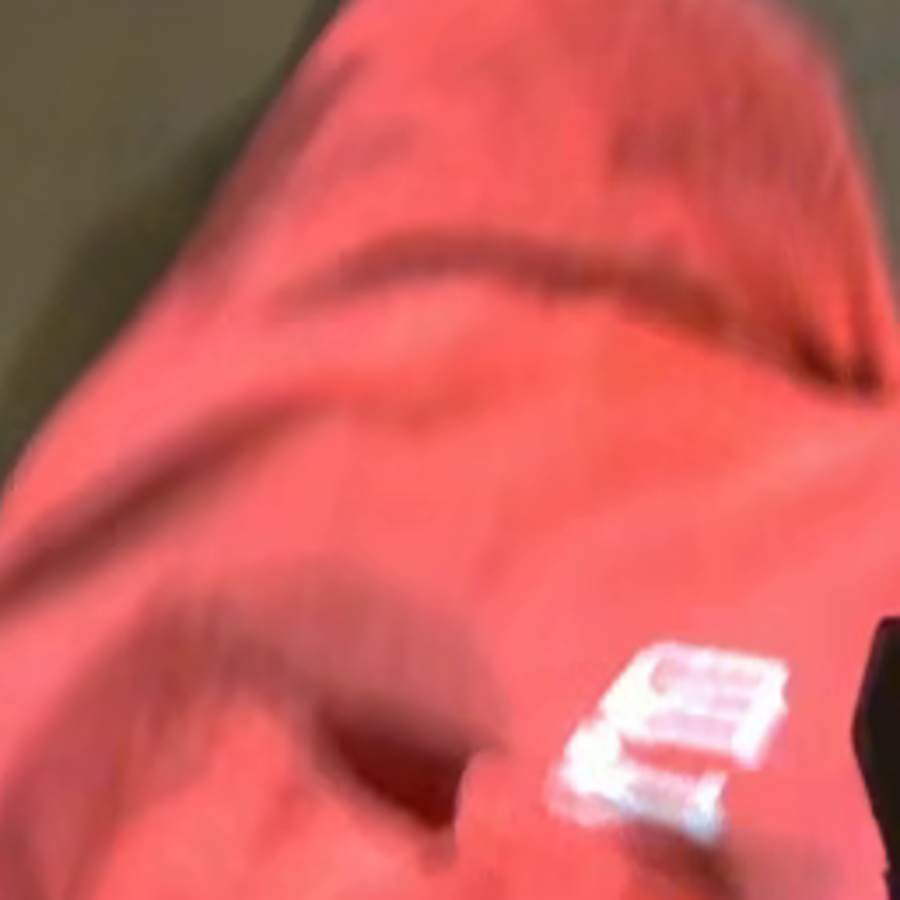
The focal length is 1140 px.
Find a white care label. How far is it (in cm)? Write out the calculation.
Pixel: (684, 719)
Edges: (629, 822), (715, 649)
Span in the image = √((715 - 629)² + (822 - 649)²) = 193 px
True span ≈ 4.6 cm
Distance = focal length · true span / span in the image = 1140 · 4.6 / 193 = 27.2 cm
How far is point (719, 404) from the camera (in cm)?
29.3
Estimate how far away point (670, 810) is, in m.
0.273
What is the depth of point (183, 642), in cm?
25.7
